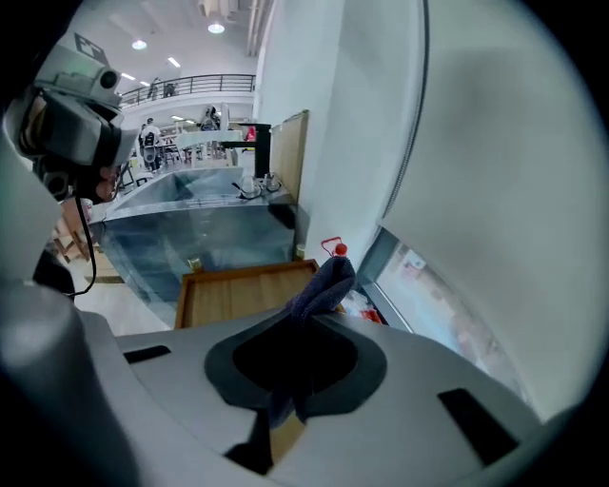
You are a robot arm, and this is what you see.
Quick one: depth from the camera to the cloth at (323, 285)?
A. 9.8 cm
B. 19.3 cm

A. 9.8 cm

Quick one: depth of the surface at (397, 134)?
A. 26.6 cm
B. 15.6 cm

A. 26.6 cm

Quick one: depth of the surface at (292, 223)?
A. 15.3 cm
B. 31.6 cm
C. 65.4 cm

B. 31.6 cm

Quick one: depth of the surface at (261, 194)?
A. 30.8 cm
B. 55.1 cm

A. 30.8 cm

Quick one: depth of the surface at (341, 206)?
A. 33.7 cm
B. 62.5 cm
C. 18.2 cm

A. 33.7 cm

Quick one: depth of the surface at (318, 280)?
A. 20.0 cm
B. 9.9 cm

B. 9.9 cm

